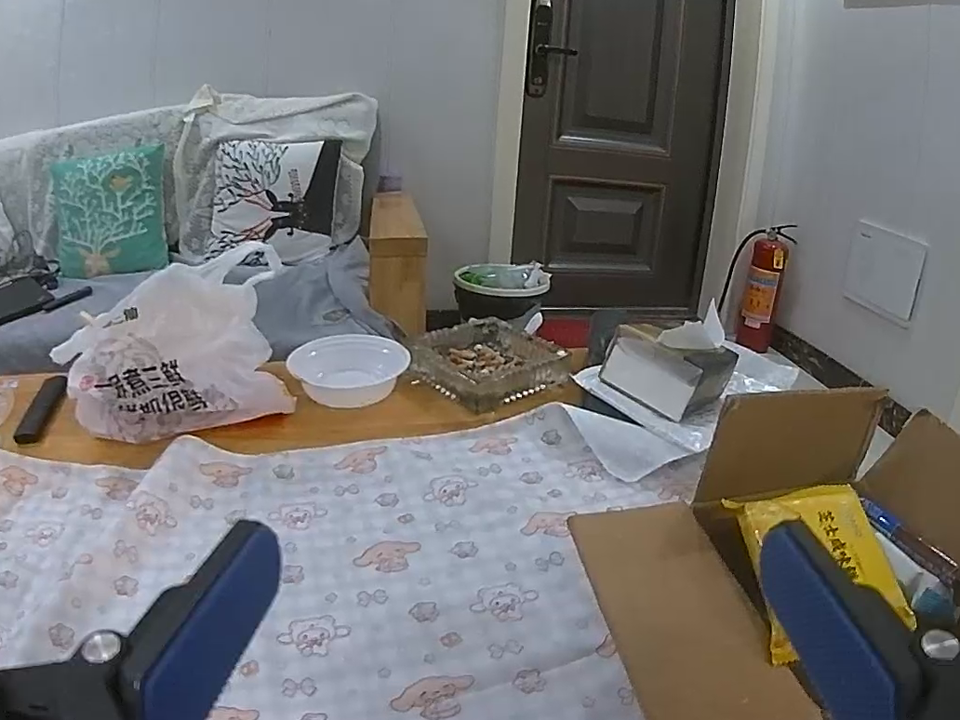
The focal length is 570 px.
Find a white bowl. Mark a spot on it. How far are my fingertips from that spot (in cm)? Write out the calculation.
Where the fingertips would meet: at (519, 506), depth ~ 13.1 cm
White bowl: at (342, 366), depth ~ 63.1 cm
Ahead = object depth - fingertip depth = 63.1 - 13.1 = 50.0 cm
Right of the fingertips ~ -20.4 cm
Down from the fingertips ~ -2.5 cm
Distance = sqrt(ahead**2 + right**2 + down**2) = sqrt(50.0**2 + (-20.4)**2 + (-2.5)**2) = 54.1 cm
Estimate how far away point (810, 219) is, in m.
1.892
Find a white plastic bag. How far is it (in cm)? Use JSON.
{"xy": [170, 362], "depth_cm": 43.8}
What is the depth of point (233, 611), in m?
0.084
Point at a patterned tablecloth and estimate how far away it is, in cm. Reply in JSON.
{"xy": [384, 566], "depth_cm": 38.8}
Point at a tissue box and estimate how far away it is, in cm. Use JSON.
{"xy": [663, 371], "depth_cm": 53.6}
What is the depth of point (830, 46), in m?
1.629
